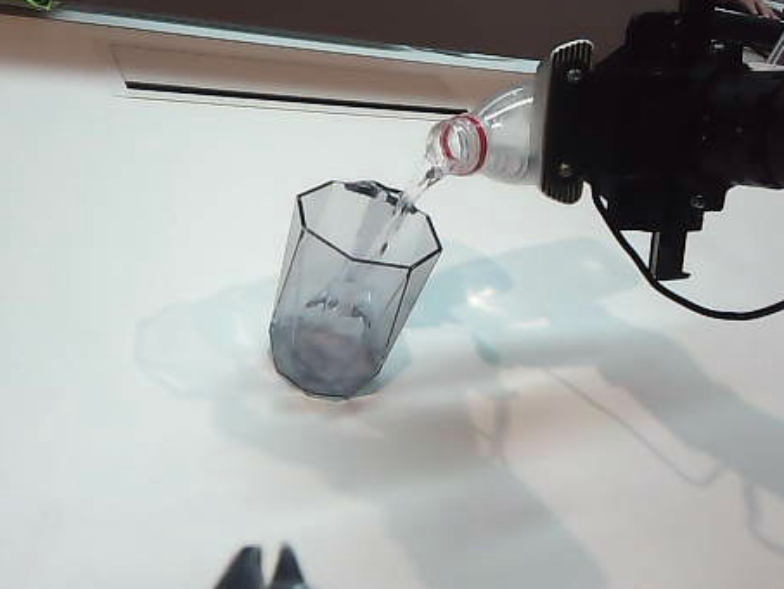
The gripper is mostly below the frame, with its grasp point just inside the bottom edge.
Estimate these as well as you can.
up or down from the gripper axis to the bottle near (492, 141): down
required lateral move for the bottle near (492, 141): right
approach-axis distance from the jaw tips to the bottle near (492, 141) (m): 0.344
